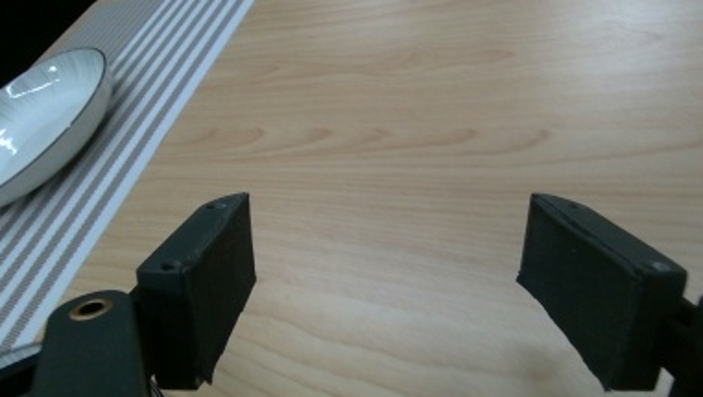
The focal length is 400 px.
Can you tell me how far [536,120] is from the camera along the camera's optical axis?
194mm

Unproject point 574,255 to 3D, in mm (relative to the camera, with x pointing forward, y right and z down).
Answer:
(83, 47, 12)

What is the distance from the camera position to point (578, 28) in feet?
0.710

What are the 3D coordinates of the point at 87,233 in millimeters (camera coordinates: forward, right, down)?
(266, -175, 23)

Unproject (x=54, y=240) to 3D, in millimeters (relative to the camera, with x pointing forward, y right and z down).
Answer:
(275, -204, 29)

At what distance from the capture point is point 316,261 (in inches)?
7.60

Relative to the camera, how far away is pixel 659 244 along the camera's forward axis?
0.481ft

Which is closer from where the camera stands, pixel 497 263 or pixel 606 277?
pixel 606 277

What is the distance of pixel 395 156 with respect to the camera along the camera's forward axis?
8.33 inches

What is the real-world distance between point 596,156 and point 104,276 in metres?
0.271

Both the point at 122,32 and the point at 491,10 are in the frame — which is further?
the point at 122,32

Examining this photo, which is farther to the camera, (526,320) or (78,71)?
(78,71)

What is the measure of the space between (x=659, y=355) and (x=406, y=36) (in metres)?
0.237

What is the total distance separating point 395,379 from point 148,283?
0.371 feet

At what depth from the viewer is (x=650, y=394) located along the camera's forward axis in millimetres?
104

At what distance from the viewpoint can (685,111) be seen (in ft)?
0.559

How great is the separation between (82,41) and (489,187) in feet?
1.698

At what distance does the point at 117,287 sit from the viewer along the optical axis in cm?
22.9

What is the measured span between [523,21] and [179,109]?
250mm

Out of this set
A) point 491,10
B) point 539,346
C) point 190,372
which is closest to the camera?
point 190,372

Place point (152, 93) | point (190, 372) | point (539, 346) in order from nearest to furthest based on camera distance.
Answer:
point (190, 372) < point (539, 346) < point (152, 93)

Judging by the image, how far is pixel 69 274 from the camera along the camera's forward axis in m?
0.250

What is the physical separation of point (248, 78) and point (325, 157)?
0.117m
